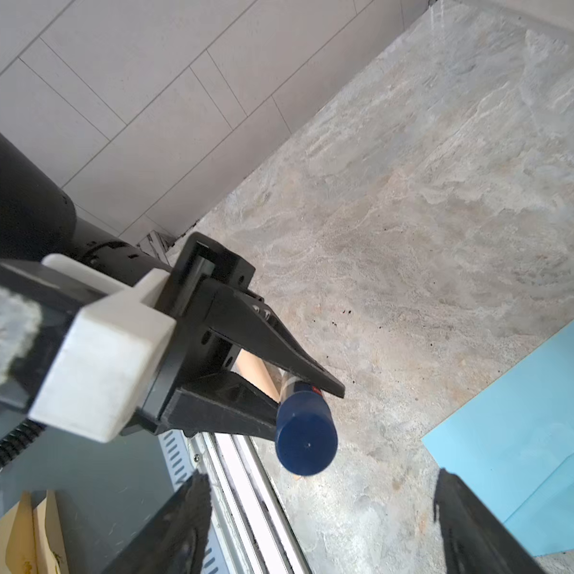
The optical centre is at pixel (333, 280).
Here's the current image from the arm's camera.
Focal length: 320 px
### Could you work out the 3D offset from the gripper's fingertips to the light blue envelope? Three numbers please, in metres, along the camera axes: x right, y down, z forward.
(0.251, 0.081, 0.238)

